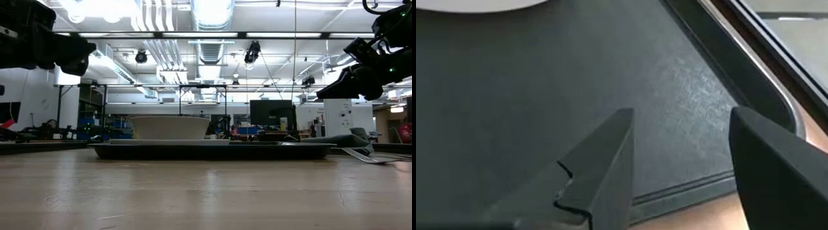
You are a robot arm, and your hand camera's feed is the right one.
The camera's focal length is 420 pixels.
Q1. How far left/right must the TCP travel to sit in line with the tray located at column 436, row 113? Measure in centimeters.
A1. 13.6 cm left

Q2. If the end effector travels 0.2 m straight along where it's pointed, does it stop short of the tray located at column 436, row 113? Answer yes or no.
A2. no

